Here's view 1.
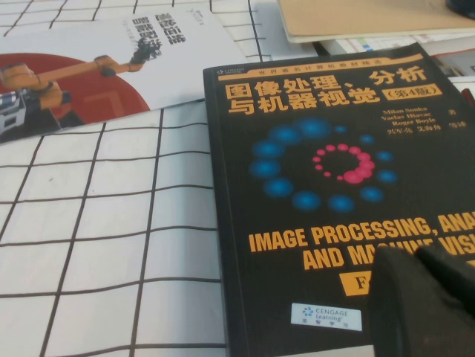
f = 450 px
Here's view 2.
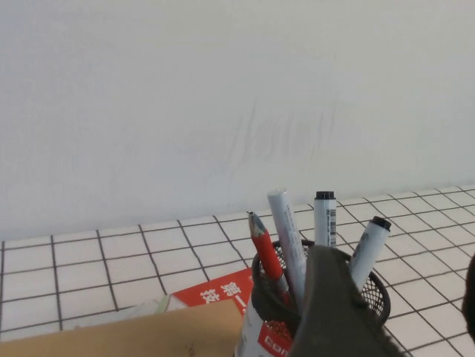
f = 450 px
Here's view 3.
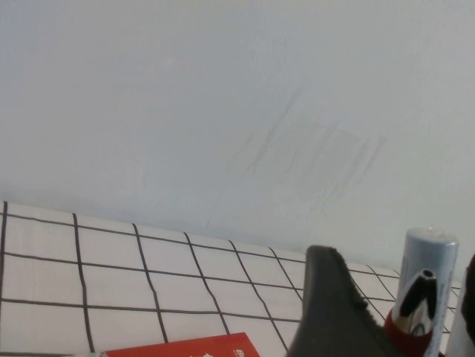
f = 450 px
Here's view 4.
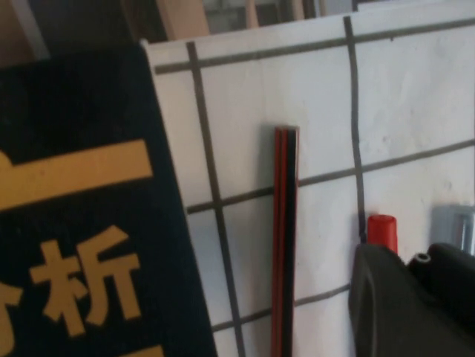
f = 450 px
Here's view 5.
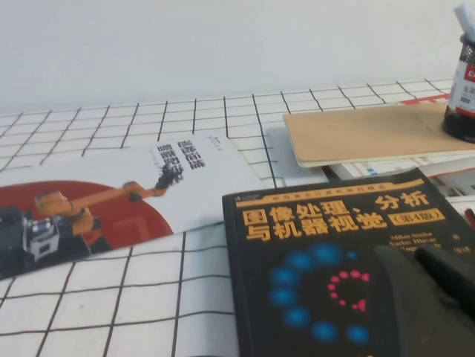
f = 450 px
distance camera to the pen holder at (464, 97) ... 19.3 inches
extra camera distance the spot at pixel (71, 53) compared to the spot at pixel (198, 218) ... 11.0 inches
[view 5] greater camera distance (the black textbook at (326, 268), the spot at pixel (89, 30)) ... the spot at pixel (89, 30)
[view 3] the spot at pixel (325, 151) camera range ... 15.6 inches
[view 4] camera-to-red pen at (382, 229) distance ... 5.9 inches
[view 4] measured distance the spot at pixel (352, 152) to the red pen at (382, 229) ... 1.1 inches
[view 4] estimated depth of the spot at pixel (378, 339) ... 2.7 inches
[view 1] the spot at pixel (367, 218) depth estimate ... 9.9 inches
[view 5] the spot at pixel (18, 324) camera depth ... 13.6 inches
